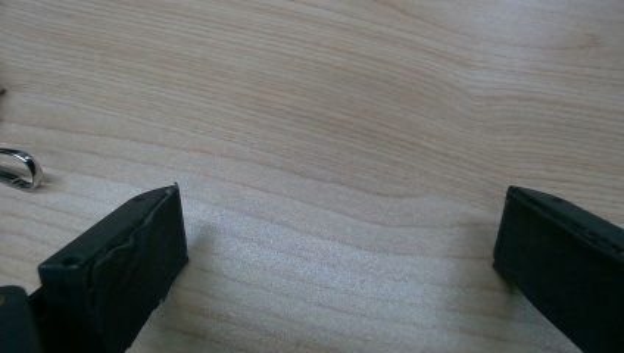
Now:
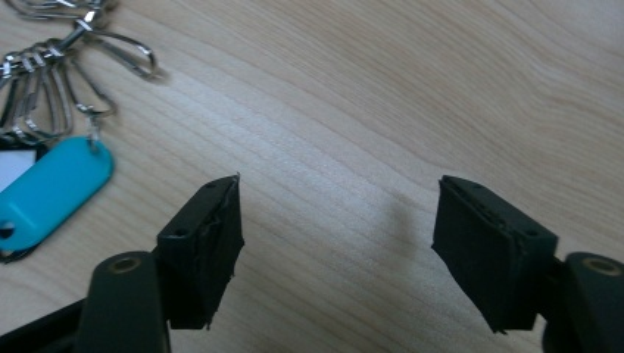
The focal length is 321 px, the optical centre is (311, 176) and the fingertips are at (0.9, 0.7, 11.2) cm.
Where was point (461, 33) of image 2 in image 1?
[374, 61]
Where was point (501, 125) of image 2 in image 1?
[448, 136]
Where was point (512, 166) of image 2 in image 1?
[479, 174]
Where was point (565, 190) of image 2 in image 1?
[546, 184]
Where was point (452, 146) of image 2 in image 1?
[405, 171]
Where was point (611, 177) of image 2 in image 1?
[585, 157]
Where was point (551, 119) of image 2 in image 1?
[497, 117]
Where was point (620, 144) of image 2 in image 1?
[576, 123]
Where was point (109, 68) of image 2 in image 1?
out of view
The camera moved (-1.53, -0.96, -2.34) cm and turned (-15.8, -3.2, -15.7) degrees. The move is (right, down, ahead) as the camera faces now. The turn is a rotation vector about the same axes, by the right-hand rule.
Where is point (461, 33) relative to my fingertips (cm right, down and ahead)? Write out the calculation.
Same point in image 1: (374, 61)
Lens distortion: small
With the camera's turn undone = (374, 61) rotated by (15.8, 3.2, 15.7) degrees = (451, -25)
Parallax in y = -25 − 33 = -58 px
Pixels from centre = -25 − 176 = -201 px
Depth = (focal length × move down − pixels from centre × move ahead) / parallax = (321 × (-0.96) − (-201) × (-2.34)) / (-58) = (-308.16 − 470.34) / (-58) = -778.5 / (-58) = 13.4 cm
Right of the camera = (x − centre x) × depth / focal length = (461 − 311) × 13.4 / 321 = 6.3 cm
Down from the camera = (y − centre y) × depth / focal length = (33 − 176) × 13.4 / 321 = -6.0 cm
Offset = (right, down, depth) − fingertips = (6.3, -6.0, 13.4) − (0.9, 0.7, 11.2) = (5.4, -6.7, 2.2) cm
Between the fingers? no
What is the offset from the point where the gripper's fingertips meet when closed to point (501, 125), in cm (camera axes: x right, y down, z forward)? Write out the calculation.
Same point in image 1: (448, 136)
Lens distortion: small
With the camera's turn undone = (448, 136) rotated by (15.8, 3.2, 15.7) degrees = (498, 85)
Parallax in y = 85 − 125 = -40 px
Pixels from centre = 85 − 176 = -91 px
Depth = (focal length × move down − pixels from centre × move ahead) / parallax = (321 × (-0.96) − (-91) × (-2.34)) / (-40) = (-308.16 − 212.94) / (-40) = -521.1 / (-40) = 13.0 cm
Right of the camera = (x − centre x) × depth / focal length = (501 − 311) × 13.0 / 321 = 7.7 cm
Down from the camera = (y − centre y) × depth / focal length = (125 − 176) × 13.0 / 321 = -2.1 cm
Offset = (right, down, depth) − fingertips = (7.7, -2.1, 13.0) − (0.9, 0.7, 11.2) = (6.8, -2.8, 1.8) cm
Between the fingers? no
